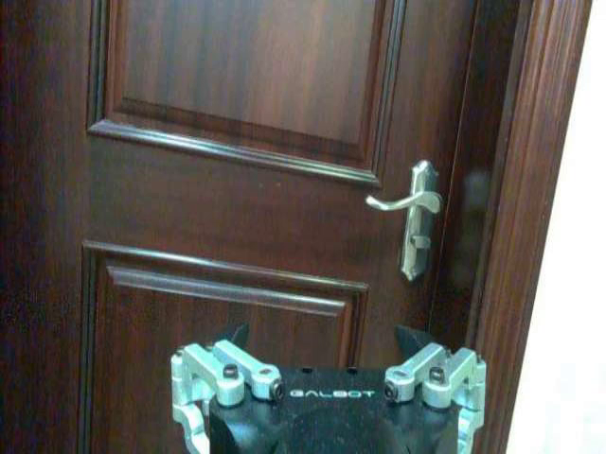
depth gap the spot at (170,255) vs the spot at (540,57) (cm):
9.6
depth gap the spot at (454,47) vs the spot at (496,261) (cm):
6.3
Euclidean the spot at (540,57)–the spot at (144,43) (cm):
51.2
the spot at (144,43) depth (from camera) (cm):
43.0
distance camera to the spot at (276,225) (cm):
47.1
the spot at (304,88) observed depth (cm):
45.3
